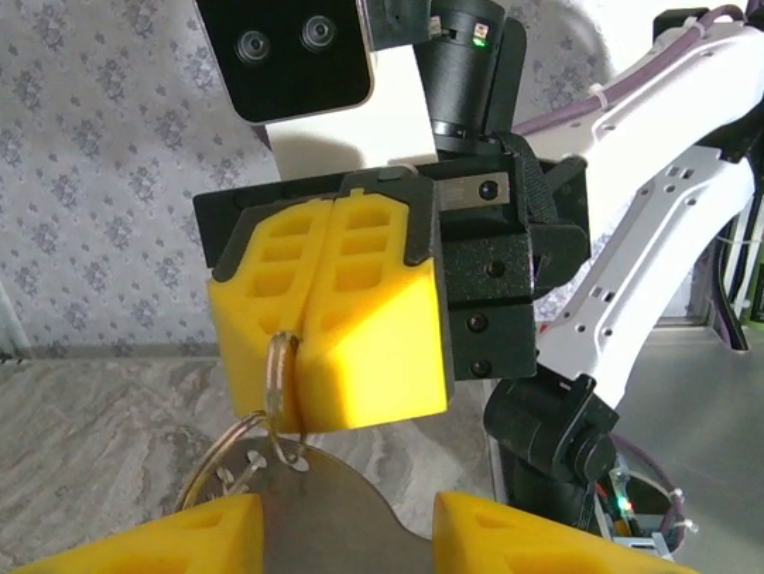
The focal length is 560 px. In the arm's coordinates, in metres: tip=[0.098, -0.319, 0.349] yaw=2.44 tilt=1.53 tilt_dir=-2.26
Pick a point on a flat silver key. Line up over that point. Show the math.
Flat silver key: pixel (324, 495)
Spot straight below the gripper: below the picture
Error right in the picture: about -0.004 m
Error up in the picture: about 0.010 m
Picture right, in the arm's axes = (cos(yaw), sin(yaw)) = (cos(2.44), sin(2.44)) = (-0.764, 0.645)
Picture up, in the arm's axes = (-sin(yaw), cos(yaw)) = (-0.645, -0.764)
Move = error right * picture right + error up * picture up = -0.004 * (-0.764, 0.645) + 0.010 * (-0.645, -0.764) = (-0.003, -0.010) m
New position = tip + move = (0.098, -0.319) + (-0.003, -0.010) = (0.095, -0.329) m
Length of the move = sqrt((-0.003)^2 + (-0.010)^2) = 0.010 m
Already lined up (within 0.02 m)? 0.010 < 0.02, so yes
